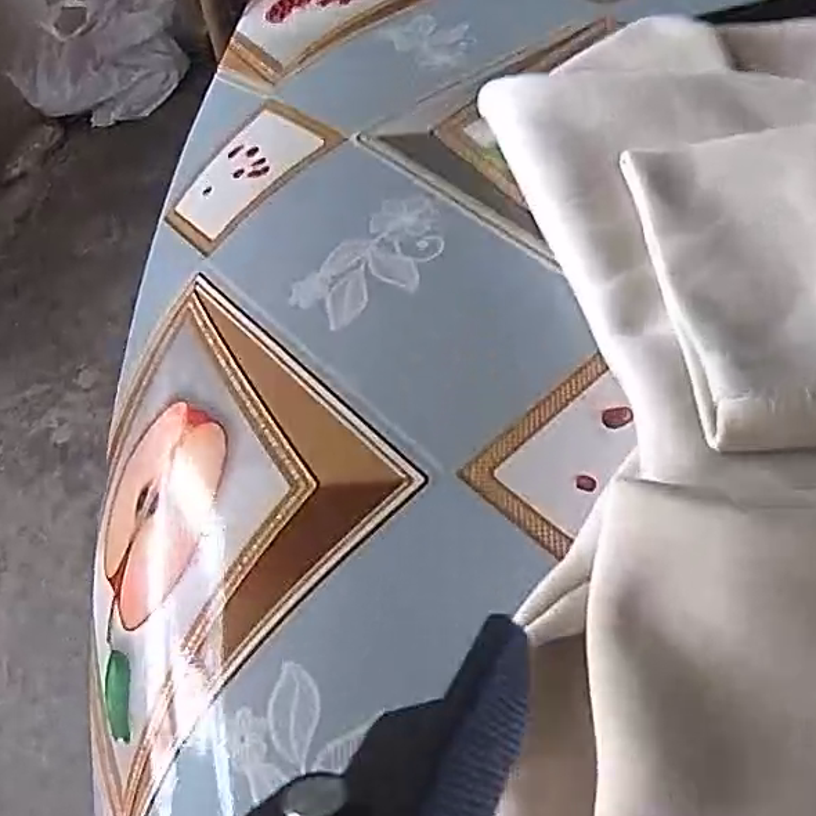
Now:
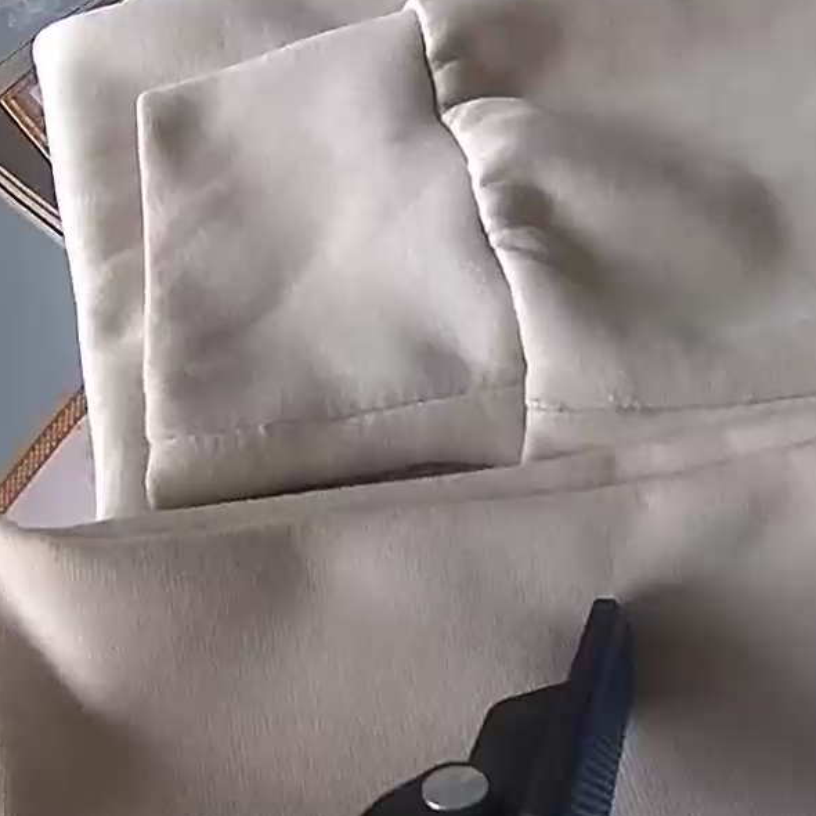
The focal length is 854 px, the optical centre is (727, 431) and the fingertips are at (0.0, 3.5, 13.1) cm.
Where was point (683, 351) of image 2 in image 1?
out of view
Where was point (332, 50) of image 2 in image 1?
[783, 143]
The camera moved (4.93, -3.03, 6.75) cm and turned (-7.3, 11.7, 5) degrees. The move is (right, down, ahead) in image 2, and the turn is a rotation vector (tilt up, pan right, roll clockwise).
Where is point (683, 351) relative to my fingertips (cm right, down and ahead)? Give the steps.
Same point in image 1: out of view, so can't triangulate
Depth by eye ≈ 14.6 cm
Right of the camera = (x − centre x) × depth ÷ focal length = (683 − 727) × 14.6 ÷ 854 = -0.8 cm
Down from the camera = (y − centre y) × depth ÷ focal length = (351 − 431) × 14.6 ÷ 854 = -1.4 cm
From the fingertips = (right, down, depth) − fingertips = (-0.8, -1.4, 14.6) − (0.0, 3.5, 13.1) = (-0.8, -4.9, 1.5) cm
If I closed now, would that point be between the fingertips? no
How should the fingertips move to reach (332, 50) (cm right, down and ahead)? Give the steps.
Same point in image 1: (783, 143)
Lens distortion: too large to triangulate
Depth by eye ≈ 16.7 cm
Right of the camera ≈ -9.1 cm
Down from the camera ≈ -8.8 cm
From the fingertips = (right, down, depth) − fingertips = (-9.1, -8.8, 16.7) − (0.0, 3.5, 13.1) = (-9.1, -12.3, 3.6) cm
If I closed now, would that point be between the fingertips? no
